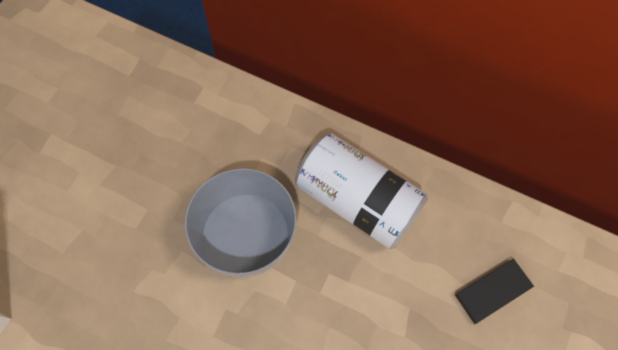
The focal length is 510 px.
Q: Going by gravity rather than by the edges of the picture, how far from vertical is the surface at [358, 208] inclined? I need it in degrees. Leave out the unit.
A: 40
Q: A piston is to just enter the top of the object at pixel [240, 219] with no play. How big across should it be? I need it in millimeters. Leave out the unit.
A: 102
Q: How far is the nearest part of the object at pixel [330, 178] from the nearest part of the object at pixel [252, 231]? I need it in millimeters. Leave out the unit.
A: 18
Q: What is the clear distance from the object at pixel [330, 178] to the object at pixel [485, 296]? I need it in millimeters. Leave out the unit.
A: 73
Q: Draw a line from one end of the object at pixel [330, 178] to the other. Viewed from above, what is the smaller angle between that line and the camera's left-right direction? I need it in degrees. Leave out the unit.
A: 35
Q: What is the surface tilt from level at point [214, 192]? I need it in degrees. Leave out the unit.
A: 81
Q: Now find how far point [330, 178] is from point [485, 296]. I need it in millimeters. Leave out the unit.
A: 193
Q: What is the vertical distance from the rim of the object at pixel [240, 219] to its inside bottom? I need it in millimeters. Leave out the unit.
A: 48
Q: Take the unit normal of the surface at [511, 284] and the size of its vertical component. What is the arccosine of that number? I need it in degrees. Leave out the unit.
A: 0
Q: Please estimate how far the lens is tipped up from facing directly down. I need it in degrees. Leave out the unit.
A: 23
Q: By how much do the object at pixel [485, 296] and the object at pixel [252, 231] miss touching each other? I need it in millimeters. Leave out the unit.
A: 171
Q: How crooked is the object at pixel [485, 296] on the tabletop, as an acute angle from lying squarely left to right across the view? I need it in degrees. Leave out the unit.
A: 30
